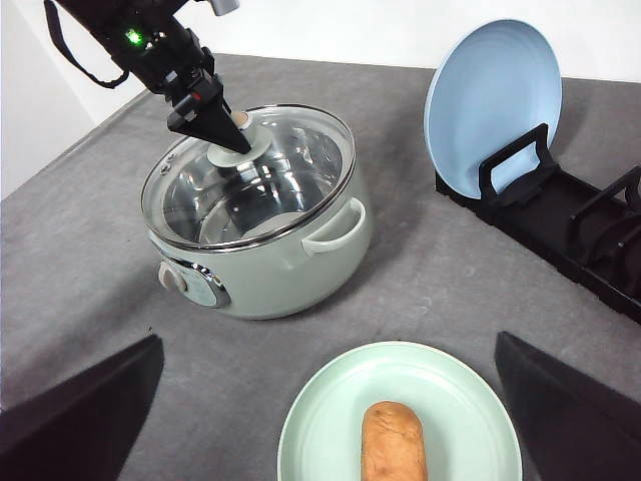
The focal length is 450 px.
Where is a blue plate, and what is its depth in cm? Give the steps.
Position in the image: (495, 87)
Edge pixels: (428, 150), (554, 55)
Span in pixels = √((554 - 428)² + (150 - 55)²) = 158 px
Actual span ≈ 19.0 cm
Distance = focal length × actual span / span in pixels = 450 × 19.0 / 158 = 54.1 cm
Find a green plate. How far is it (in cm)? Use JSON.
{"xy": [468, 430], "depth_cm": 39.1}
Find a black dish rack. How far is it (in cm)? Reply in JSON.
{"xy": [571, 222], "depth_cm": 44.5}
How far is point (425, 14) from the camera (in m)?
0.759
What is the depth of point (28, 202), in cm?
79.0
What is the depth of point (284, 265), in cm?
43.7
